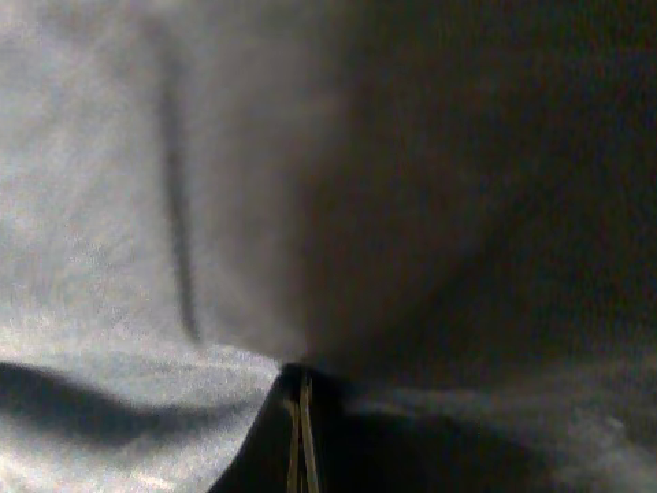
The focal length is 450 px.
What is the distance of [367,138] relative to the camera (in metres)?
0.081

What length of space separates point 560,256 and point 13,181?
0.432ft

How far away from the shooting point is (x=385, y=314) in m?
0.090

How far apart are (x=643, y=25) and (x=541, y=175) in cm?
2.4

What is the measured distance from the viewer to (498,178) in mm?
77

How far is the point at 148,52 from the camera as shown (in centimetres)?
8.7

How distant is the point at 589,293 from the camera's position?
7.9 centimetres

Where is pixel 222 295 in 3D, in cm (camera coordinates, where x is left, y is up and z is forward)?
(2.4, -1.1, 10.1)

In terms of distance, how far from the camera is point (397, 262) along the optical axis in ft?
0.282

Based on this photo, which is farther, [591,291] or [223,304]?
[223,304]

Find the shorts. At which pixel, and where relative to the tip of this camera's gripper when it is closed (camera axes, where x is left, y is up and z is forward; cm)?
(114, 206), offset (4.7, 4.4, 1.1)

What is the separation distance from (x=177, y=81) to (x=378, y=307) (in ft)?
0.200

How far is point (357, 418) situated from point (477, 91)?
0.234 feet

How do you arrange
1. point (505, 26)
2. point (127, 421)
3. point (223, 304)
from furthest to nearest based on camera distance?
1. point (127, 421)
2. point (223, 304)
3. point (505, 26)

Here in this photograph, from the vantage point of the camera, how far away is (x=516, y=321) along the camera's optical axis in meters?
0.084

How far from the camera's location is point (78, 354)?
12.6cm

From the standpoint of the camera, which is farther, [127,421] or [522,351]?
[127,421]

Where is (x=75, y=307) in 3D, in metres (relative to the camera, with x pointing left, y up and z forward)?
(0.072, -0.017, 0.121)
